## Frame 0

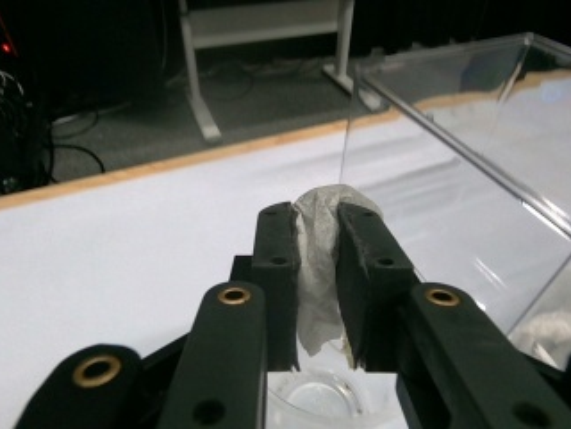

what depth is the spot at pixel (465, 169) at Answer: ~186 millimeters
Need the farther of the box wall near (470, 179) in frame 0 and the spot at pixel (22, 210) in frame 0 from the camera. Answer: the spot at pixel (22, 210) in frame 0
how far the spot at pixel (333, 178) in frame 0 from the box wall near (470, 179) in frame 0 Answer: ~165 millimeters
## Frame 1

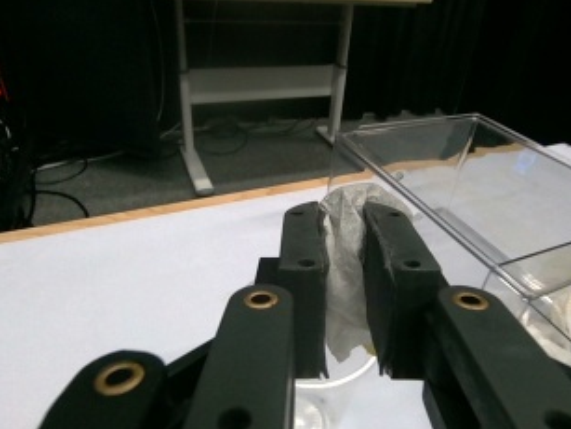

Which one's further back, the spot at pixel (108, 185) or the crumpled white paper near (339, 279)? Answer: the spot at pixel (108, 185)
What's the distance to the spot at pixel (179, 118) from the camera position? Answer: ~1805 millimeters
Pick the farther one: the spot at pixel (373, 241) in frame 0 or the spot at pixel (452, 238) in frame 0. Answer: the spot at pixel (452, 238) in frame 0
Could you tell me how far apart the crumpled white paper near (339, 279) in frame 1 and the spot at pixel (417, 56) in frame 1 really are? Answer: ~2351 millimeters
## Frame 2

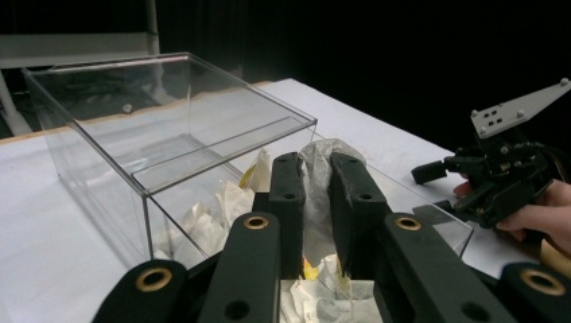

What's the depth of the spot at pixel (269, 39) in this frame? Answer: ~1378 millimeters
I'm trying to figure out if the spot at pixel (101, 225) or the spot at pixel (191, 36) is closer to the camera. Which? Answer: the spot at pixel (101, 225)
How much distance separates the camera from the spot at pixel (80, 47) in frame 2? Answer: ~1435 millimeters
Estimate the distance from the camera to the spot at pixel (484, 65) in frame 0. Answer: ~293 millimeters
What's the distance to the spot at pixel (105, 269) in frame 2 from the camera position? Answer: ~226 millimeters
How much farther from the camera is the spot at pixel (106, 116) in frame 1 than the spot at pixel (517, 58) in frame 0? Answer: 1282 millimeters
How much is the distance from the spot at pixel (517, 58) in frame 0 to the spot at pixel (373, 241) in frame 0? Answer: ~298 millimeters
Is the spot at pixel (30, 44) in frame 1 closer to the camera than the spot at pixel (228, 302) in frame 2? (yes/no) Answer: no
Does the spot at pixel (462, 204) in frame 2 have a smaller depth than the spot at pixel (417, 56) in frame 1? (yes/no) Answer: yes
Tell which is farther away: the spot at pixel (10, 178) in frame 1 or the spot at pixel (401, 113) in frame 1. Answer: the spot at pixel (401, 113) in frame 1
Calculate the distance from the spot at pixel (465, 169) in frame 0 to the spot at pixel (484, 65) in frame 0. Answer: ~155 millimeters
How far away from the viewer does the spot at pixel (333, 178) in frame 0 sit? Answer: ~342 millimeters
